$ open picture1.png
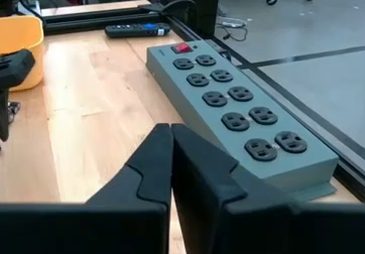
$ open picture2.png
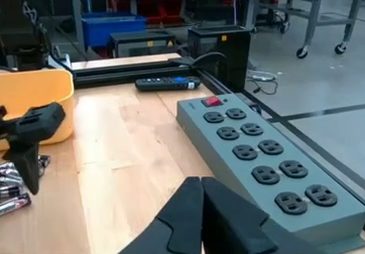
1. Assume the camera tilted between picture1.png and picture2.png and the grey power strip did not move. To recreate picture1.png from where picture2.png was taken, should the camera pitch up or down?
down
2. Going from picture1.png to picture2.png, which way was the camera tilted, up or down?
up
